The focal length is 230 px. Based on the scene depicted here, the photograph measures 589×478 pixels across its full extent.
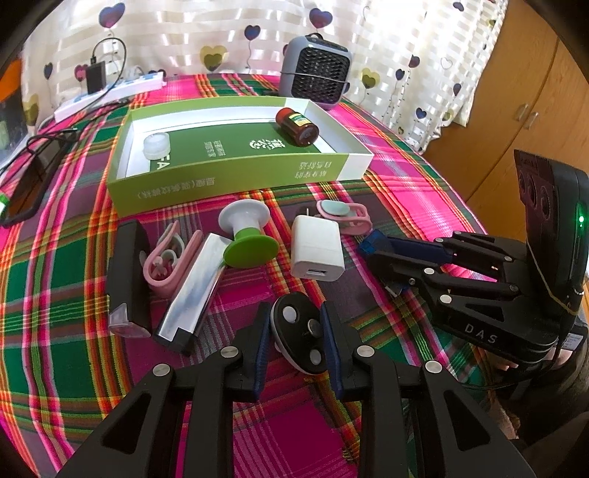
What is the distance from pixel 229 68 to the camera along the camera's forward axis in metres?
0.41

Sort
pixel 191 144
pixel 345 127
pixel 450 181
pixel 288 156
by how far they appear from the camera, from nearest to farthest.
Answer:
pixel 288 156
pixel 191 144
pixel 345 127
pixel 450 181

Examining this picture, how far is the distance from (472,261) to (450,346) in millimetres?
72

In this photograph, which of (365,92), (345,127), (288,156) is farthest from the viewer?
(365,92)

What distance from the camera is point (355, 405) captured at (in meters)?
0.11

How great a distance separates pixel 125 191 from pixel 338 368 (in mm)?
161

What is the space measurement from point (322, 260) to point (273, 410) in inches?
3.61

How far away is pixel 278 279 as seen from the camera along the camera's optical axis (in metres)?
0.14

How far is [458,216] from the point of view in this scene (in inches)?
10.48

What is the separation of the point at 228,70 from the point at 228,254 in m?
0.55

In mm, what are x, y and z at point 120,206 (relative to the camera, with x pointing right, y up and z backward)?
(-125, 31, -127)

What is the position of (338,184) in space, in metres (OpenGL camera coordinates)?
(0.045, 0.067, -0.220)

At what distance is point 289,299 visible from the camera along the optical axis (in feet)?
0.38

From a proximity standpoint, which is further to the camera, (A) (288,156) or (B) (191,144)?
(B) (191,144)

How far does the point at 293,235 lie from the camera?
14.8 centimetres

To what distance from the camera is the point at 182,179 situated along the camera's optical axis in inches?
5.46

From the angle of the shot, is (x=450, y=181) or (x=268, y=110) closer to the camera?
(x=268, y=110)

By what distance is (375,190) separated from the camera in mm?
231

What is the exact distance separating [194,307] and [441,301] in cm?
13.2

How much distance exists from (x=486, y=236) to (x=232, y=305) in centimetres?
21.2

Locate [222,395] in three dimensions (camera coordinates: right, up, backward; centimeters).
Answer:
(-2.1, -4.3, -5.5)

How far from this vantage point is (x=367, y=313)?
0.14 m

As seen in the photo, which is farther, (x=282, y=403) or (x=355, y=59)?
(x=355, y=59)
